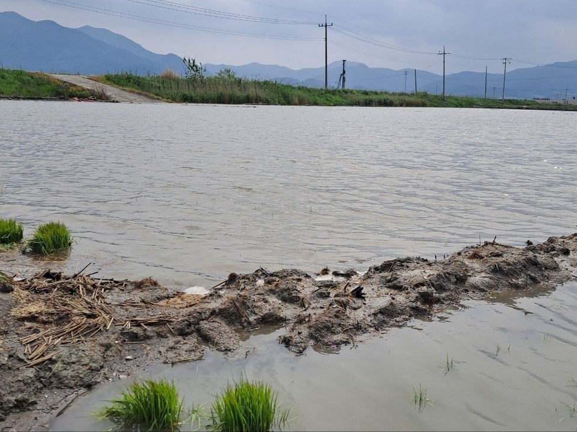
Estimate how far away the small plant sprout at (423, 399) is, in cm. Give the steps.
Edges: (414, 385), (425, 407)
True size ≈ 16.9 cm
Size in pixels = √((425 − 414)² + (407 − 385)²) = 25 px
Focal length ≈ 530 px
Depth = focal length × true size / size in pixels = 530 × 16.9 / 25 = 358.3 cm
